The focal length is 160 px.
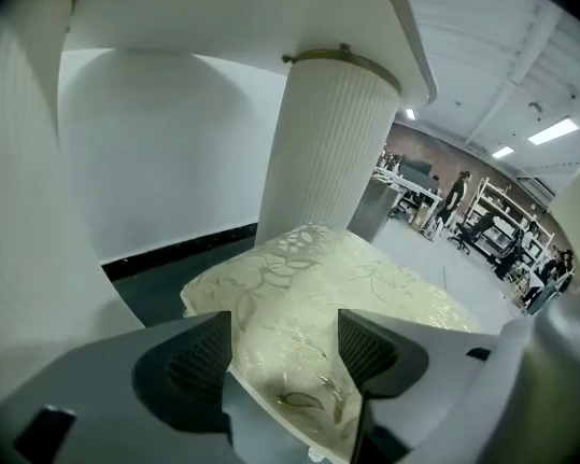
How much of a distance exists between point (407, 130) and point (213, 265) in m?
6.64

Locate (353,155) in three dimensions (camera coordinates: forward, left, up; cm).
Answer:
(28.3, -12.2, 14.7)

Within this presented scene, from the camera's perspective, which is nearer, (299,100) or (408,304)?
(408,304)

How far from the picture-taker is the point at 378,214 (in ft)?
4.19

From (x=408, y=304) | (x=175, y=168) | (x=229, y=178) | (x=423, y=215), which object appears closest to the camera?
(x=408, y=304)

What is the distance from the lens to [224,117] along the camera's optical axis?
42.9cm

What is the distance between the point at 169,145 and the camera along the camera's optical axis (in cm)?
36.9

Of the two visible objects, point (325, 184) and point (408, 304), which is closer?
point (408, 304)

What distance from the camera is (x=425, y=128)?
374.6 cm

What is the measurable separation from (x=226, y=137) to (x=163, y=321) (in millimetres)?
643

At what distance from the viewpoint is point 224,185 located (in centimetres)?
58.2

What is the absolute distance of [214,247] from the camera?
2.349 feet

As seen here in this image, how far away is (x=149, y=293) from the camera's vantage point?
18.26 inches

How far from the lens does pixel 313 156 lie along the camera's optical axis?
0.968 ft

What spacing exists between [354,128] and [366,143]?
0.04m

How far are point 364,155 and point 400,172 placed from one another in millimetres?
3359

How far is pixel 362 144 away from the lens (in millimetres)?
272

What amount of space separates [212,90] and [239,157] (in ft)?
0.80

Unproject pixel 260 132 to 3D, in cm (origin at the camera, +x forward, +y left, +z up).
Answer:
(54.9, 10.9, 37.2)

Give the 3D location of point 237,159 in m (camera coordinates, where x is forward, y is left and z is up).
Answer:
(0.556, 0.195, 0.267)

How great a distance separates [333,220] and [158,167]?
1.674ft

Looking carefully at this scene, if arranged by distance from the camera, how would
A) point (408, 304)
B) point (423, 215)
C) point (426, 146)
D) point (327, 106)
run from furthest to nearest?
point (426, 146) > point (423, 215) > point (327, 106) > point (408, 304)
